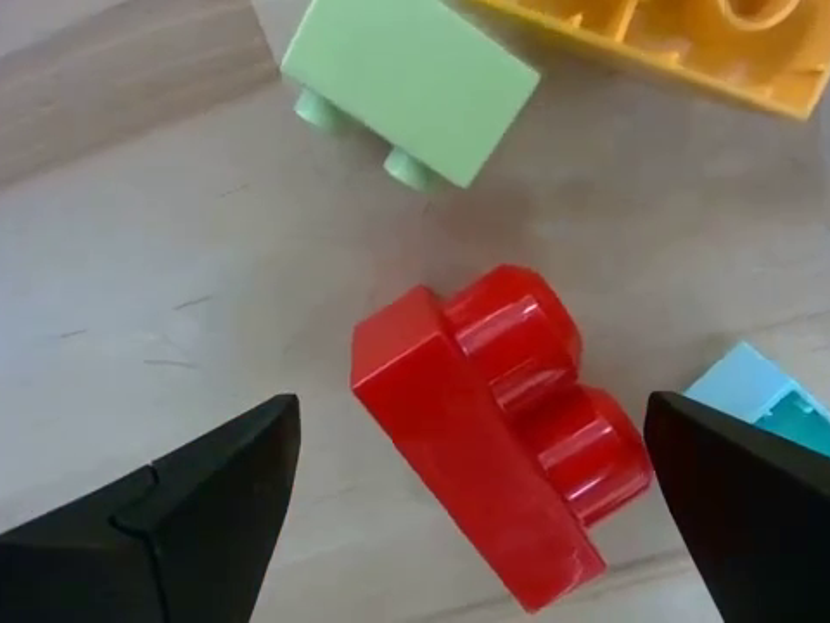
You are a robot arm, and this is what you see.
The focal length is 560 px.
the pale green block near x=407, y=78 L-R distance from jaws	13 millimeters to the left
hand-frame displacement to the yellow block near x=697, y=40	33 millimeters to the right, then 66 millimeters up, then 0 millimeters forward
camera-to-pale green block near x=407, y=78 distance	77 millimeters
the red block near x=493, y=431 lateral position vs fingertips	2 millimeters to the right
